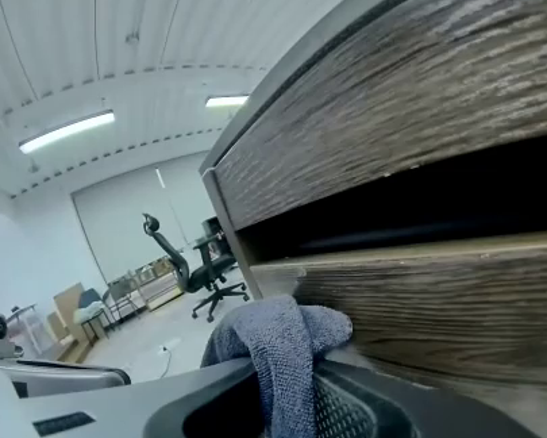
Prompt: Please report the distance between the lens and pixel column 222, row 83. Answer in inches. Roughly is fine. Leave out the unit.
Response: 114

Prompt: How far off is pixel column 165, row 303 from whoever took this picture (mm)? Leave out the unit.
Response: 2971

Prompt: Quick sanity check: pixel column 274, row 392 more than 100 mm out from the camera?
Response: Nope

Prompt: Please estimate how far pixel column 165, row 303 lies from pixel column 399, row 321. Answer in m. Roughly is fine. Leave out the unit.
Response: 3.68

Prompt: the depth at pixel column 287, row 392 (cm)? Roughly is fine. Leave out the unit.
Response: 7

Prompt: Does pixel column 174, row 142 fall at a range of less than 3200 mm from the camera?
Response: Nope

